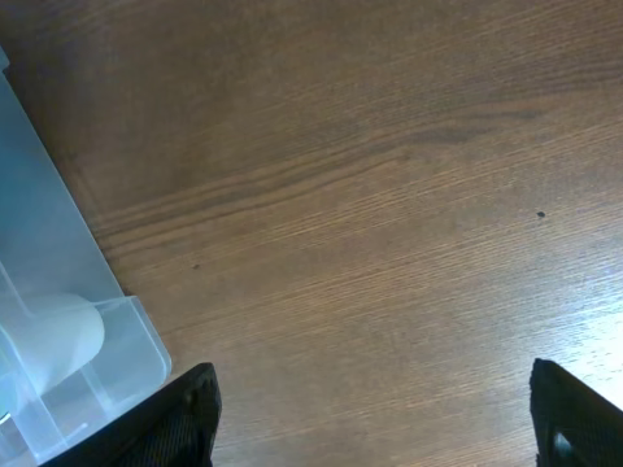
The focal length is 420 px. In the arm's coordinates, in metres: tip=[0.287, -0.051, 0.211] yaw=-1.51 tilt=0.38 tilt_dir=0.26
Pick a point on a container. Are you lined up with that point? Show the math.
Container: at (26, 252)
Going straight down, the gripper lands at: (389, 261)
Offset right in the image ≈ -0.294 m
Offset up in the image ≈ 0.002 m
Image right, in the arm's axes = (cos(yaw), sin(yaw)) = (cos(-1.51), sin(-1.51)) = (0.061, -0.998)
Image up, in the arm's axes = (-sin(yaw), cos(yaw)) = (0.998, 0.061)
Move = offset right · image right + offset up · image up = -0.294 · (0.061, -0.998) + 0.002 · (0.998, 0.061) = (-0.016, 0.294) m
Target = tip + move = (0.287, -0.051) + (-0.016, 0.294) = (0.271, 0.243) m
Length of the move = √((-0.016)² + 0.294²) = 0.294 m
Lined up (within 0.02 m)? 0.294 ≥ 0.02, so no
